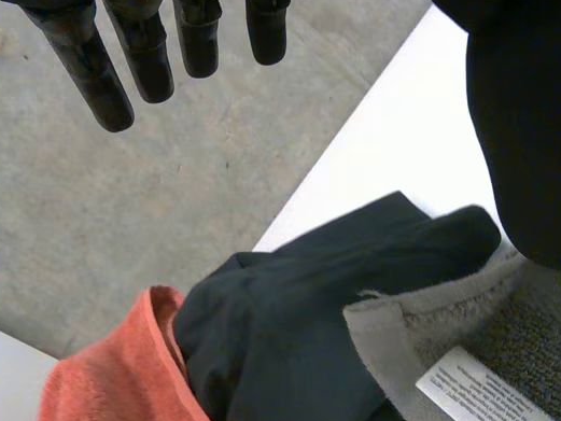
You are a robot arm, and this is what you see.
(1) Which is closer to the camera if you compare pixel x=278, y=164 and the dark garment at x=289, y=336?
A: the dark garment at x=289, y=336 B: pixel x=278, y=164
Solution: A
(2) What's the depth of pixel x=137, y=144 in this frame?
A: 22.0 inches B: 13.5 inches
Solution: A
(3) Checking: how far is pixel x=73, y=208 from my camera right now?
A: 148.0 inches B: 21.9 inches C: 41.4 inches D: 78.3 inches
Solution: B
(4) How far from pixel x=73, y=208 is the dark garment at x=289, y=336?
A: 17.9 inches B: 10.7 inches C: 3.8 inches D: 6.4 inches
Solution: A
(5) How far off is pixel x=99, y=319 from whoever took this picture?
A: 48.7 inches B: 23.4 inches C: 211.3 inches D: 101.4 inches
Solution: B
